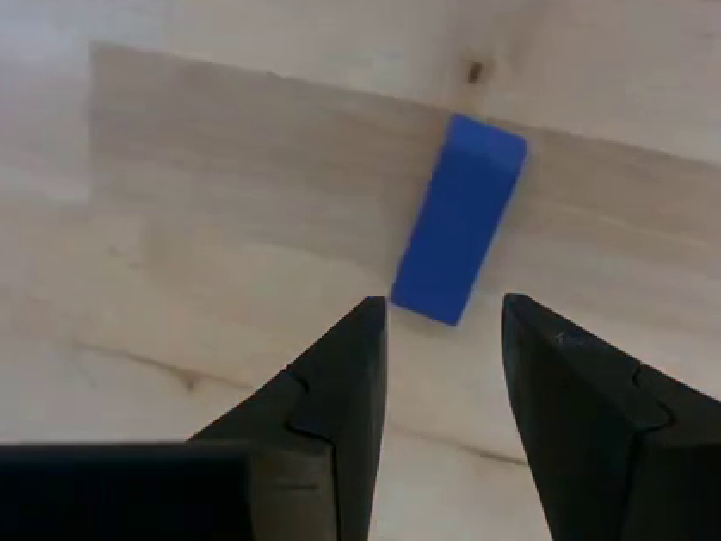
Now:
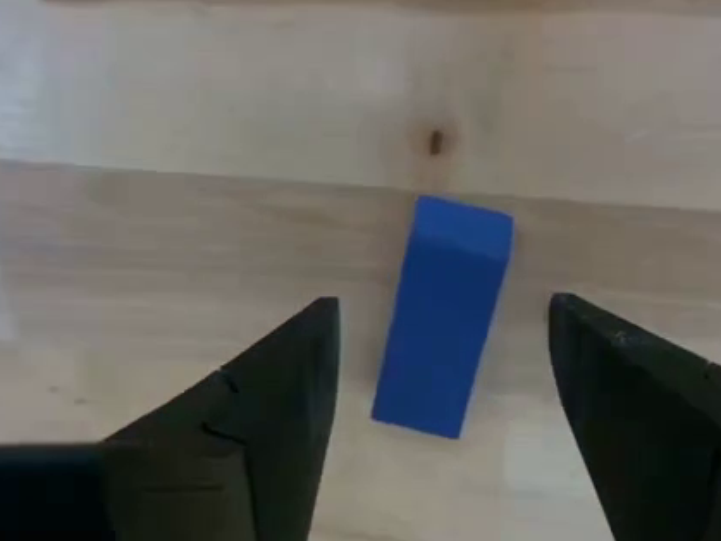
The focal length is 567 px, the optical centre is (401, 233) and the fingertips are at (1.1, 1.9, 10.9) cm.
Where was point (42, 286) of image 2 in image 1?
[122, 159]
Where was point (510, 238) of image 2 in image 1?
[522, 160]
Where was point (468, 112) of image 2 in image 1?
[504, 53]
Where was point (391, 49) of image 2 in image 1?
out of view
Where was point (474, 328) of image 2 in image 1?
[480, 235]
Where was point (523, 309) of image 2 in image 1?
[525, 221]
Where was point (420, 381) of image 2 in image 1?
[432, 275]
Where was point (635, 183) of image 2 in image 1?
[626, 126]
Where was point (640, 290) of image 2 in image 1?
[618, 215]
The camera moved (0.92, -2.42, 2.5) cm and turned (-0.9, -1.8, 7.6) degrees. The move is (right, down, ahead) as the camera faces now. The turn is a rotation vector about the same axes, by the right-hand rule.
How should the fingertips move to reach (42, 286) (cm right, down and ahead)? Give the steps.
Same point in image 1: (122, 159)
Lens distortion: small
Without the rotation = (122, 159) rotated by (0.9, 1.8, -7.6) degrees = (136, 187)
Shift in y = 187 - 286 = -99 px
Pixels from centre = 187 - 233 = -46 px
Depth = (focal length * move down - pixels from centre * move ahead) / shift = (567 * (-2.42) - (-46) * 2.5) / (-99) = (-1372.14 - (-115)) / (-99) = -1257.14 / (-99) = 12.7 cm
Right of the camera = (x - centre x) * depth / focal length = (42 - 401) * 12.7 / 567 = -8.0 cm
Down from the camera = (y - centre y) * depth / focal length = (286 - 233) * 12.7 / 567 = 1.2 cm
Offset = (right, down, depth) - fingertips = (-8.0, 1.2, 12.7) - (1.1, 1.9, 10.9) = (-9.1, -0.7, 1.8) cm
Between the fingers? no
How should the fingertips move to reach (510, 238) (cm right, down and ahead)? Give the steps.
Same point in image 1: (522, 160)
Lens distortion: small
Without the rotation = (522, 160) rotated by (0.9, 1.8, -7.6) degrees = (530, 134)
Shift in y = 134 - 238 = -104 px
Pixels from centre = 134 - 233 = -99 px
Depth = (focal length * move down - pixels from centre * move ahead) / shift = (567 * (-2.42) - (-99) * 2.5) / (-104) = (-1372.14 - (-247.5)) / (-104) = -1124.64 / (-104) = 10.8 cm
Right of the camera = (x - centre x) * depth / focal length = (510 - 401) * 10.8 / 567 = 2.1 cm
Down from the camera = (y - centre y) * depth / focal length = (238 - 233) * 10.8 / 567 = 0.1 cm
Offset = (right, down, depth) - fingertips = (2.1, 0.1, 10.8) - (1.1, 1.9, 10.9) = (1.0, -1.8, -0.1) cm
Between the fingers? maybe
